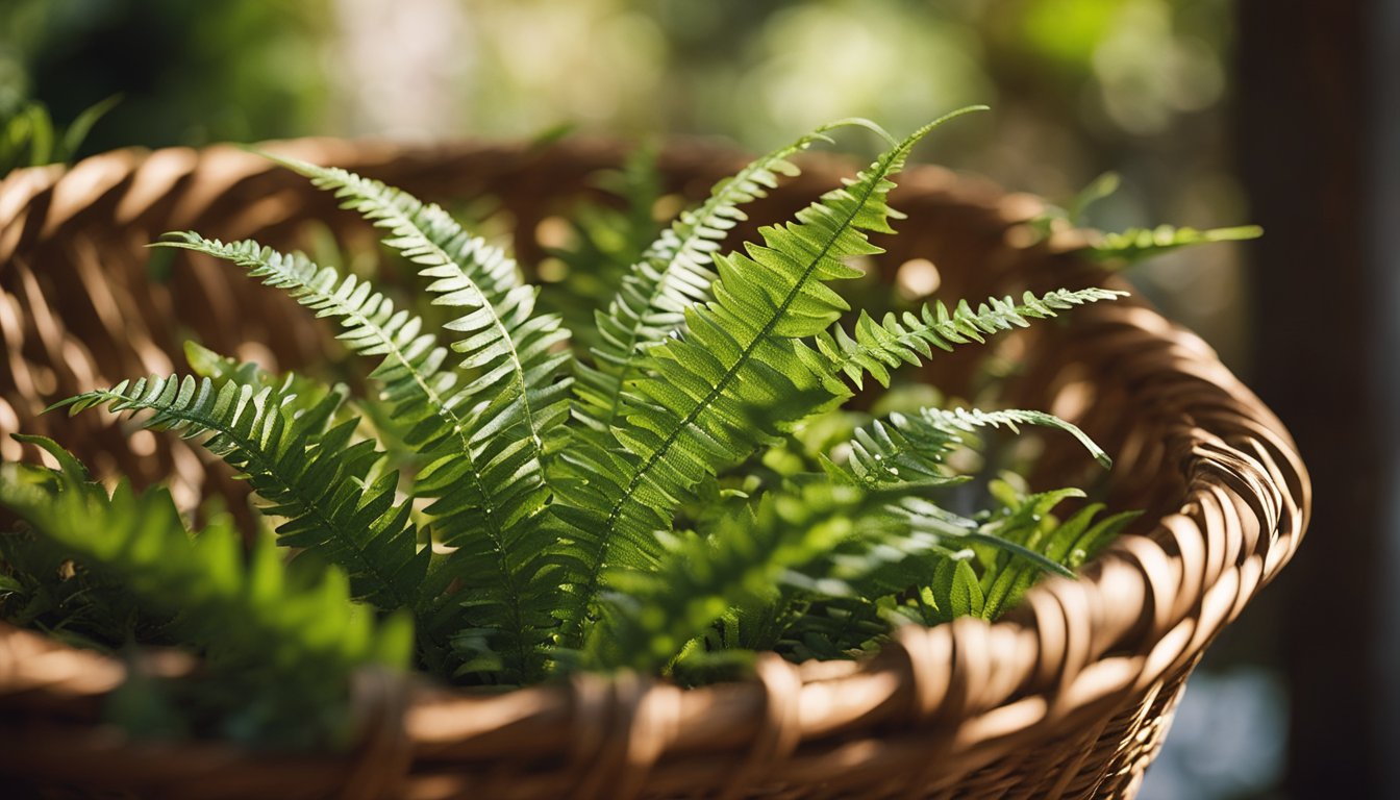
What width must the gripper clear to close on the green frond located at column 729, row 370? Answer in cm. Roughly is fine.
6 centimetres
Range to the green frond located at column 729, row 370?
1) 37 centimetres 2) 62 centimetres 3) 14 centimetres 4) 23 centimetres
2
